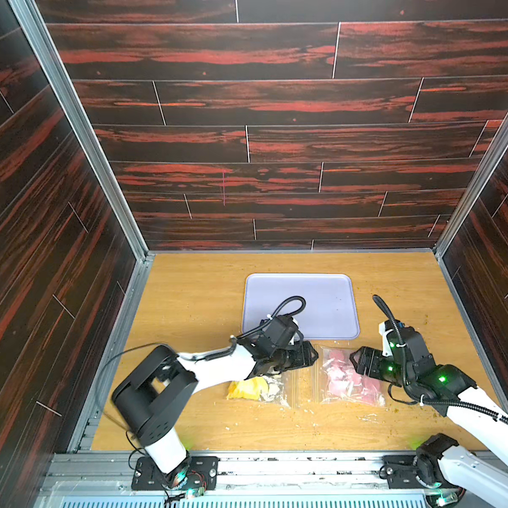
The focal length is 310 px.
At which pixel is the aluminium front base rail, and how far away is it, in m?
(251, 479), 0.756 m
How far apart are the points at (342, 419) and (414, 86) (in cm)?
88.5
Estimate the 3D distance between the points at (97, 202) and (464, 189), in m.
1.20
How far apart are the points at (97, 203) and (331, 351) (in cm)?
85.7
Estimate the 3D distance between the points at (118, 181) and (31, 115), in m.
0.32
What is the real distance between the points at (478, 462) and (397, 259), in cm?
75.9
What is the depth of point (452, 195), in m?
1.05
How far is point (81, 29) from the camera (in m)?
0.71
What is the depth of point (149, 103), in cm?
81.6
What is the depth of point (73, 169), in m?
0.85
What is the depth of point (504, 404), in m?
0.90
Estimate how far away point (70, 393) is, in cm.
84.6
